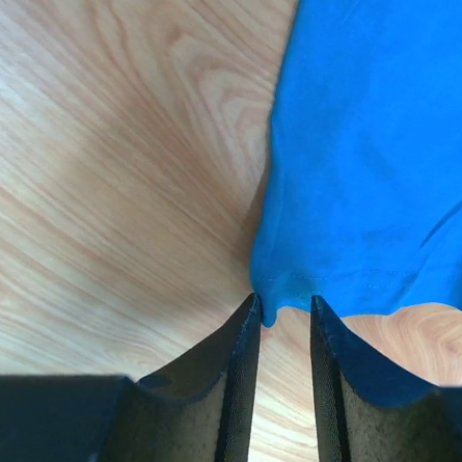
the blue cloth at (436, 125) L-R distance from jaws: Right: 56mm.
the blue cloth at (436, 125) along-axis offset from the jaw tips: 52mm.
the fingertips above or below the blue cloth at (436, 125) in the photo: Below.
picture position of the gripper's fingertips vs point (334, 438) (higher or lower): Higher.
